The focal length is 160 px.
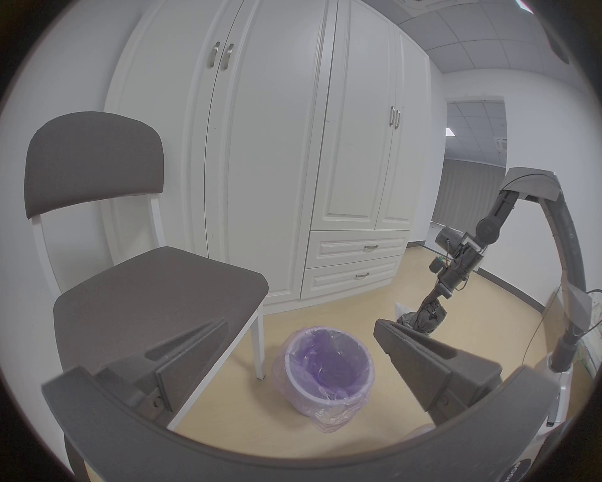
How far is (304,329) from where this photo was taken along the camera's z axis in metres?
0.440

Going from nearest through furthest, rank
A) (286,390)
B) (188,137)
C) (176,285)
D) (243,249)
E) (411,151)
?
1. (176,285)
2. (286,390)
3. (188,137)
4. (243,249)
5. (411,151)

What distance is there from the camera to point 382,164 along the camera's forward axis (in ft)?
2.276

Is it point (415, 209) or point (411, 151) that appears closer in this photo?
point (411, 151)

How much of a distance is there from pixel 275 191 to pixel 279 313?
592 mm

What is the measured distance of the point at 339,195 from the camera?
66.3 cm

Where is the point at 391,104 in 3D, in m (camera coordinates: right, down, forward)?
(0.446, -0.677, 0.584)

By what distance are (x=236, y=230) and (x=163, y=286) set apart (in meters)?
0.335

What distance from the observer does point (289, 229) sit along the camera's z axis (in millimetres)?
631

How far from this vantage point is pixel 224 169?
460 millimetres

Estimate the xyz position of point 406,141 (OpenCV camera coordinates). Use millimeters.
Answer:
(579, -547, 704)

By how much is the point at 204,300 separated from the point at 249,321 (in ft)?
0.365

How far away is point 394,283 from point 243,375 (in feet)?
3.889

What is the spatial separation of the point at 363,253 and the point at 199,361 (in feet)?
2.914

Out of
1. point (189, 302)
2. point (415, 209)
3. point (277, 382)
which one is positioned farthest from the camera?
point (415, 209)

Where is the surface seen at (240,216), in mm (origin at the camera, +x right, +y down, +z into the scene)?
(-208, -87, 537)

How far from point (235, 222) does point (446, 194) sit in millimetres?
7764

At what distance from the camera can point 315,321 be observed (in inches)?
30.11

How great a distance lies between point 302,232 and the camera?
65.8 cm

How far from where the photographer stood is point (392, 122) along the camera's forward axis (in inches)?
24.59

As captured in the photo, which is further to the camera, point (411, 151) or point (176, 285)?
point (411, 151)

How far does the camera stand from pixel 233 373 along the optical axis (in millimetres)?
456

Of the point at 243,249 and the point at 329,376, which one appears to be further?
the point at 243,249
